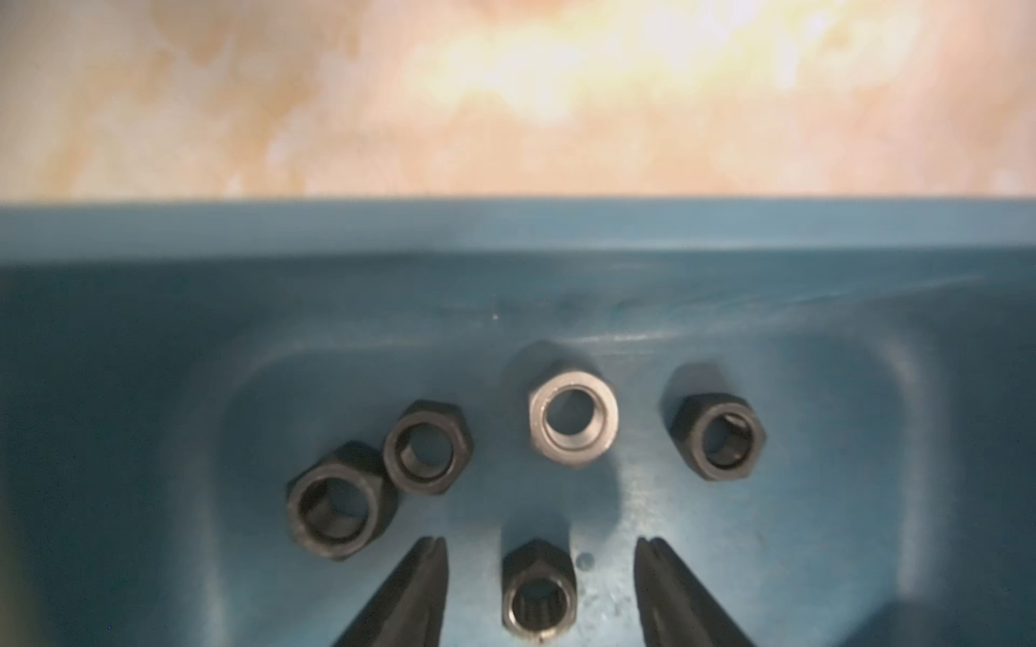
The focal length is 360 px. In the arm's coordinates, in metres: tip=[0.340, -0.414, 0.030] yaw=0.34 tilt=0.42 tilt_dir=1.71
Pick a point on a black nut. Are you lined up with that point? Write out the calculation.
Black nut: pixel (538, 591)
Going straight down, the gripper lands at: (527, 527)
Error right in the picture ~ 0.003 m
Error up in the picture ~ -0.017 m
Picture right, in the arm's axes = (cos(yaw), sin(yaw)) = (cos(0.34), sin(0.34)) = (0.943, 0.333)
Picture up, in the arm's axes = (-sin(yaw), cos(yaw)) = (-0.333, 0.943)
Move = error right * picture right + error up * picture up = 0.003 * (0.943, 0.333) + (-0.017) * (-0.333, 0.943) = (0.008, -0.015) m
Goal = tip + move = (0.340, -0.414) + (0.008, -0.015) = (0.348, -0.429) m
Length of the move = sqrt(0.008**2 + (-0.015)**2) = 0.017 m
Lined up (within 0.02 m)? 0.017 < 0.02, so yes
